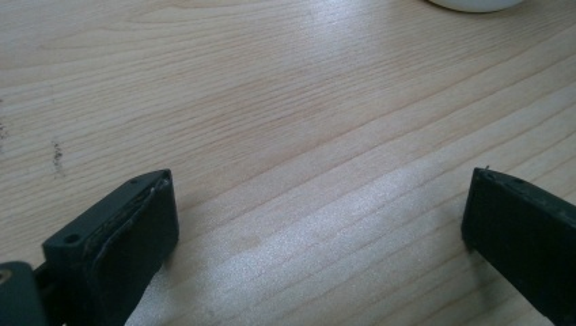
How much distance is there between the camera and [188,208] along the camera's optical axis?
0.347 ft

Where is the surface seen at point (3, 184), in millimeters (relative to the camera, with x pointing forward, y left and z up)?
(107, 104, -8)

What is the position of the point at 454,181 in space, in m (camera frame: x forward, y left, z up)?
(0.113, -0.064, -0.007)

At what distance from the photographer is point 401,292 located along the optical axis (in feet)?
0.317

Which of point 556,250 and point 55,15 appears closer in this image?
point 556,250

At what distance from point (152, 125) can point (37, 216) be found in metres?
0.050

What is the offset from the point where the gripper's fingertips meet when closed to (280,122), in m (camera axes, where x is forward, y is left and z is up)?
(0.007, 0.013, 0.024)

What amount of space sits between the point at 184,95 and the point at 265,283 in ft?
0.270

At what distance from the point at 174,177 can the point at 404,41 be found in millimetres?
121

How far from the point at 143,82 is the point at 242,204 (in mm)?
71

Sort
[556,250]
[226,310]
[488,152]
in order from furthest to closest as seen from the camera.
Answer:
[488,152] → [226,310] → [556,250]

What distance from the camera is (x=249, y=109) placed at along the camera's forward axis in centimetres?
12.3

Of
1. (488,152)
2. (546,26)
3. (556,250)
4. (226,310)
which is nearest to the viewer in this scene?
(556,250)

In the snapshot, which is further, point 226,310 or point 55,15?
point 55,15

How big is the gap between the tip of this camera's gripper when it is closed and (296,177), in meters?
0.007

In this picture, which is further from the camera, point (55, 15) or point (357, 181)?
point (55, 15)

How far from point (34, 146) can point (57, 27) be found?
0.215 ft

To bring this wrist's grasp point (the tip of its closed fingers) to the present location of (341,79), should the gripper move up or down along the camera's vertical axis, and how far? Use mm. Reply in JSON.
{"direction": "up", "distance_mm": 45}

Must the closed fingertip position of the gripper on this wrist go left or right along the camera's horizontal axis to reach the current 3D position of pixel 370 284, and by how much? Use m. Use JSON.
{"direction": "right", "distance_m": 0.018}

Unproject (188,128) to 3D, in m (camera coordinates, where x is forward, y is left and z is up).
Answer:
(0.118, 0.040, 0.014)

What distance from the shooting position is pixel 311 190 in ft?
0.360

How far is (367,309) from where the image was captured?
0.094 metres

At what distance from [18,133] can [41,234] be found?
45 mm

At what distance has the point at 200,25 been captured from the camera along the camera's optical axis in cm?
14.2

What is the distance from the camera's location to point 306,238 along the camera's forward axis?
103 mm

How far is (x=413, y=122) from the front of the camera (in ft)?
0.404

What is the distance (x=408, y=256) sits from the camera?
0.101 m
